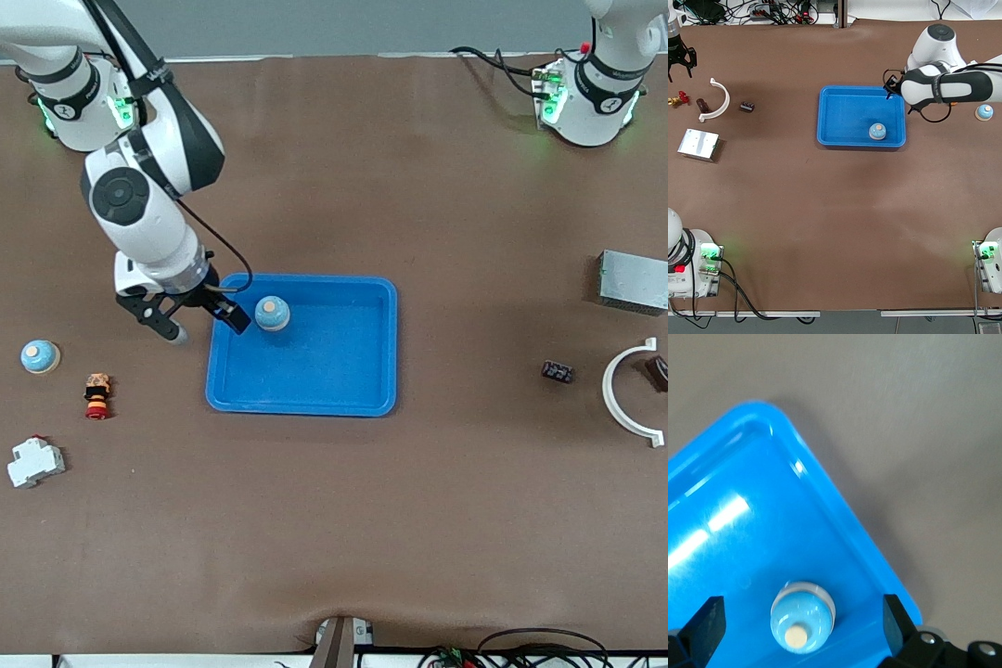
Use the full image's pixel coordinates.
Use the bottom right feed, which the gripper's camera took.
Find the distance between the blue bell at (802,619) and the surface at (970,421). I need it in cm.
22.8 centimetres.
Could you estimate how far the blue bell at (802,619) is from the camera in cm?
23.9 centimetres.
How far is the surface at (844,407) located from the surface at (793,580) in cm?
17.5 centimetres.
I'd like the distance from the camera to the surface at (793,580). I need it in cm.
27.2 centimetres.
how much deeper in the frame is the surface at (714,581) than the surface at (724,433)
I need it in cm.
5.7 centimetres.
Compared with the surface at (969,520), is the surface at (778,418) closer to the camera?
Yes.
